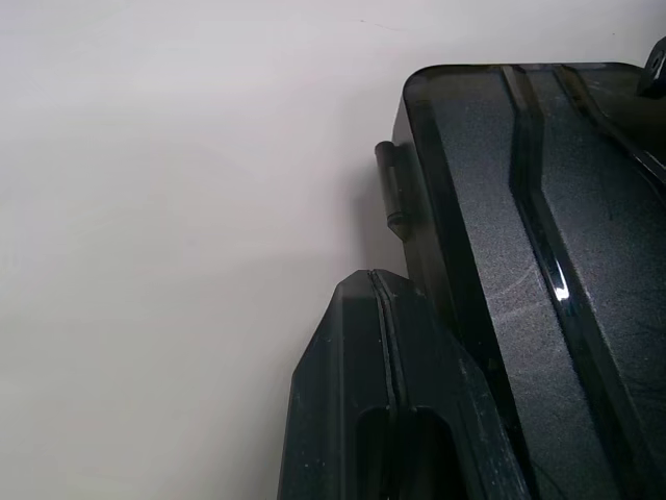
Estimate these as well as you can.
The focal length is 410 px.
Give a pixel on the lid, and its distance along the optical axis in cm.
<542, 271>, 8.1cm

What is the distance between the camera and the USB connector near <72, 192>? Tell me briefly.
I can't see the USB connector here.

